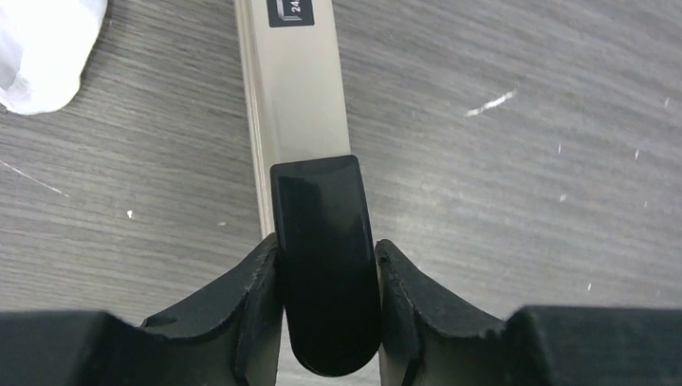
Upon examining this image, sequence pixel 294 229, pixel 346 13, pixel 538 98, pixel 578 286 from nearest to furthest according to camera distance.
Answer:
pixel 294 229 → pixel 346 13 → pixel 538 98 → pixel 578 286

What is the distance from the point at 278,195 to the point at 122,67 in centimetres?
8.9

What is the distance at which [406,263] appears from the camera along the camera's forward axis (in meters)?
0.115

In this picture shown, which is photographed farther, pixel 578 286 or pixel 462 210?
pixel 578 286

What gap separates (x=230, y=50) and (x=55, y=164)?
8.0 centimetres

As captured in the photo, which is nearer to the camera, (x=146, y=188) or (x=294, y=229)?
(x=294, y=229)

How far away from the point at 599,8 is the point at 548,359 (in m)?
0.197

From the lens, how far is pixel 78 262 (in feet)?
0.541

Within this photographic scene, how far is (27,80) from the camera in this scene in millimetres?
137

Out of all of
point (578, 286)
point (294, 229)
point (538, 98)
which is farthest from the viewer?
point (578, 286)

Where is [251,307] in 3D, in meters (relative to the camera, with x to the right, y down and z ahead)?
(-0.019, 0.024, 0.087)

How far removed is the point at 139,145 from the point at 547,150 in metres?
0.177

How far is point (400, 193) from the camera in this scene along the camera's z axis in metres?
0.183

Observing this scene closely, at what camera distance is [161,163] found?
0.162 metres

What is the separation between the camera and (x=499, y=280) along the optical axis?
20.3 centimetres

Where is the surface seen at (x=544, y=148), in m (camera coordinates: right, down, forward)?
(0.094, -0.021, 0.190)

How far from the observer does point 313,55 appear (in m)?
0.119

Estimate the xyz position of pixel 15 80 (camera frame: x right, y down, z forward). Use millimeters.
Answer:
(-110, -38, 136)

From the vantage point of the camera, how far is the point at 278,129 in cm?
11.6

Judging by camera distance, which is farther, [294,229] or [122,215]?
[122,215]

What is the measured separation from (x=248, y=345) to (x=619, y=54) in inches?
7.89

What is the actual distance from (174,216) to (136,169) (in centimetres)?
2.4

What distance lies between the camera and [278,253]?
0.384ft
